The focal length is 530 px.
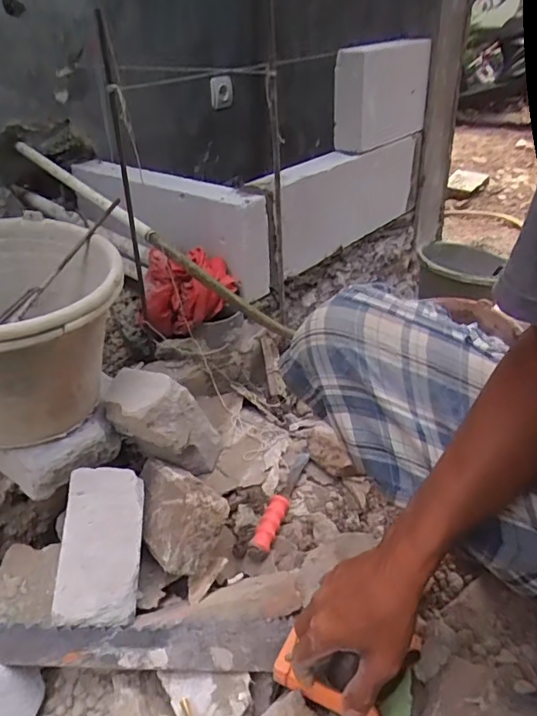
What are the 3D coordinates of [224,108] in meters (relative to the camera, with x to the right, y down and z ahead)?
(-0.127, -0.719, 1.527)

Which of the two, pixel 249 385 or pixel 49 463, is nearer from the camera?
pixel 49 463

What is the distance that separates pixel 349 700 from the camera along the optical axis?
1.485ft

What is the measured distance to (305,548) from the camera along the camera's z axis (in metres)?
0.761

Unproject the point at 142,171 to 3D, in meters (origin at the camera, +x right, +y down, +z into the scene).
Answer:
(-0.253, -0.374, 1.064)

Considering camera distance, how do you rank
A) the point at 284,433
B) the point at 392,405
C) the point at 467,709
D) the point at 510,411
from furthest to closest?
the point at 284,433 → the point at 467,709 → the point at 392,405 → the point at 510,411

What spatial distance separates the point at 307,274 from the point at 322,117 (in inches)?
26.71

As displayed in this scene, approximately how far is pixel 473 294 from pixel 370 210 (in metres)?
0.318

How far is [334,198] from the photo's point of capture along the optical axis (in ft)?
3.746

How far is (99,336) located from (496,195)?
94.35 inches

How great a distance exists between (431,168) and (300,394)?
3.462ft

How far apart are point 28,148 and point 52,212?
15.0cm

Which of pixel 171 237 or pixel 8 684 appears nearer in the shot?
pixel 8 684

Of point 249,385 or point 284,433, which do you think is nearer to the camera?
point 284,433

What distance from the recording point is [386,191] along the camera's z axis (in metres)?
1.290

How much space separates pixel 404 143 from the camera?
1.282 metres

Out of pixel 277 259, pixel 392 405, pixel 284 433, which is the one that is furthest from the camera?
pixel 277 259

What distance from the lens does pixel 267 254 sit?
1066 mm

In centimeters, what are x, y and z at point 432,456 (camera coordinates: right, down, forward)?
(15.6, 9.3, 50.7)

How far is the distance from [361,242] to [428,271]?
173 mm

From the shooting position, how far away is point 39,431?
0.683 m

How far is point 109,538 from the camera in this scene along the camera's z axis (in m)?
0.681

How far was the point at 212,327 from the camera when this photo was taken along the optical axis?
987mm
